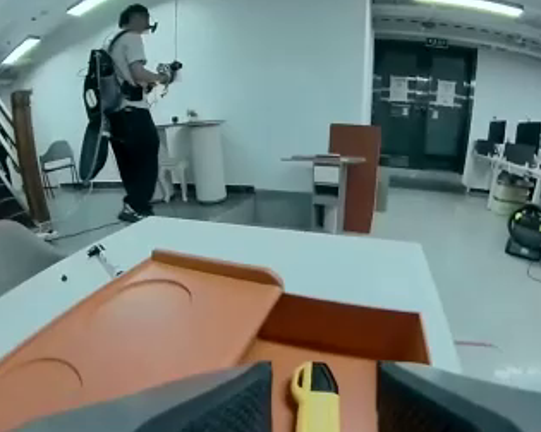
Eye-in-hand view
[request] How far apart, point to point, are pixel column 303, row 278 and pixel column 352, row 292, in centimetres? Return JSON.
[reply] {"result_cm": 7.2}
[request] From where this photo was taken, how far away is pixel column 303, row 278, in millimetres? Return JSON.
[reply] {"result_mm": 346}
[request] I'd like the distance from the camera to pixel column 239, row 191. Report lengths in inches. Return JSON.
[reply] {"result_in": 112.1}
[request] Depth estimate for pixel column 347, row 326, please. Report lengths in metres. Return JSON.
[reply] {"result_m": 0.194}
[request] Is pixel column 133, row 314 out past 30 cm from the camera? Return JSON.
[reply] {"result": false}
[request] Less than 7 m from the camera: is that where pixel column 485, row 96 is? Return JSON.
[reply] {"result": true}
